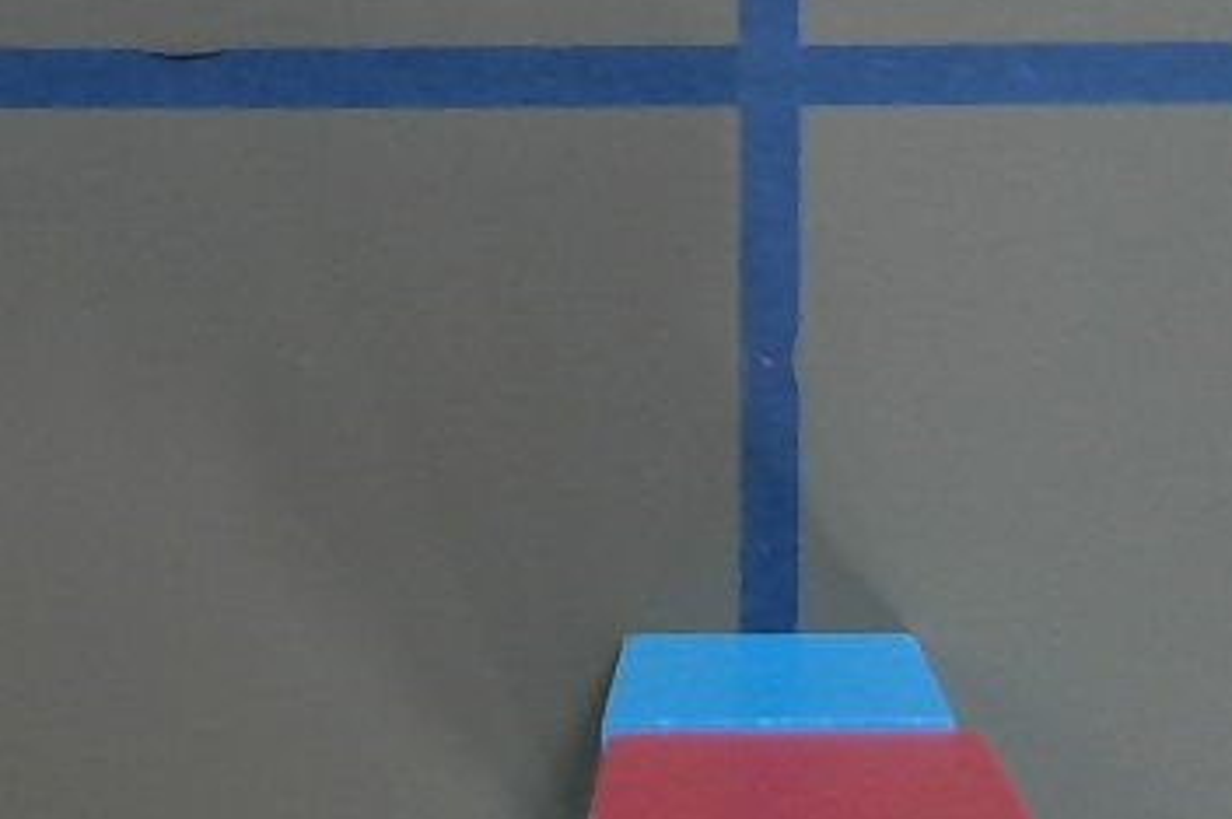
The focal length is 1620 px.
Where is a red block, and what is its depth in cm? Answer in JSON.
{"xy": [705, 810], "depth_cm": 18.8}
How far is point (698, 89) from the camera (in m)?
0.265
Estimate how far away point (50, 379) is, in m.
0.267
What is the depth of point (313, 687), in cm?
26.9
